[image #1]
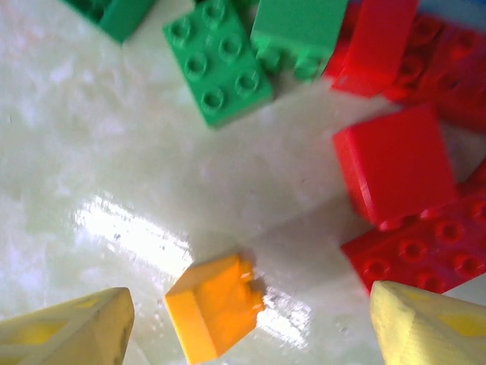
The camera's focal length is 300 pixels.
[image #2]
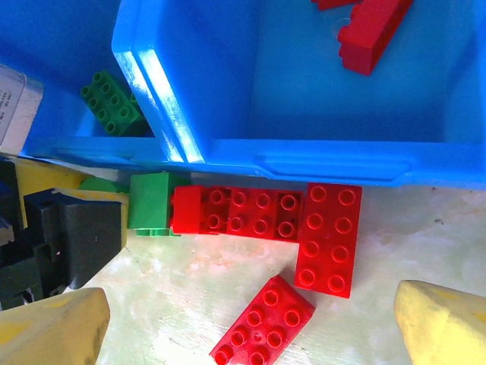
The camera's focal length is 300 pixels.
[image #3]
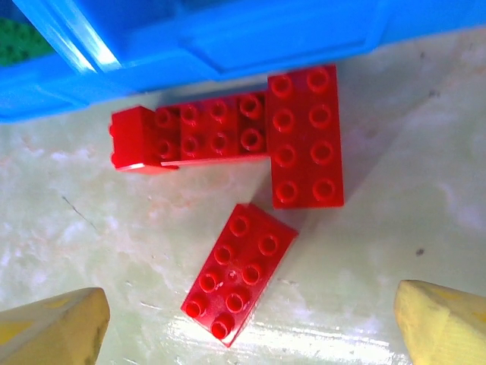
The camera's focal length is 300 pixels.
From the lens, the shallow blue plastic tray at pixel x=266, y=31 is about 11.0 cm away.
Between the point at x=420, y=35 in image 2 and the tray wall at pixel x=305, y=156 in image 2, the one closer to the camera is the tray wall at pixel x=305, y=156 in image 2.
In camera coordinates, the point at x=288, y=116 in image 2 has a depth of 21.0 cm.
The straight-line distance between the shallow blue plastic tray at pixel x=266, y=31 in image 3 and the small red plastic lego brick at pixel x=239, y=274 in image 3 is 10.5 cm.
